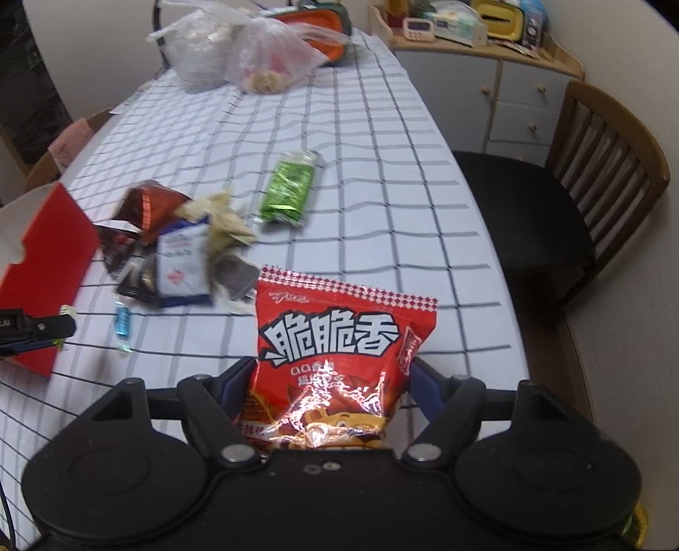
> How much distance separates the camera from the surface at [294, 77] in centimetres?
Depth: 48.7 centimetres.
> Between the surface at [423, 255] and the surface at [105, 176], which is nearer the lens?
I'd say the surface at [423, 255].
> Let me know whether the surface at [523, 214] is farther from the camera than 100 centimetres. Return a boolean.
false
> What's nearer the camera in this picture, the surface at [528, 217] or the surface at [359, 387]?
The surface at [359, 387] is closest.
> What distance separates the surface at [459, 40] from the camera in centimetres?
58.5 centimetres.
> I'd like to know the distance between the surface at [423, 255] and the surface at [359, 387]. Give it in centimetres.
About 18.0 centimetres, straight-line.
> what is distance between the surface at [523, 214] and the surface at [105, 176]
Give it in centimetres.
Just about 95.1 centimetres.
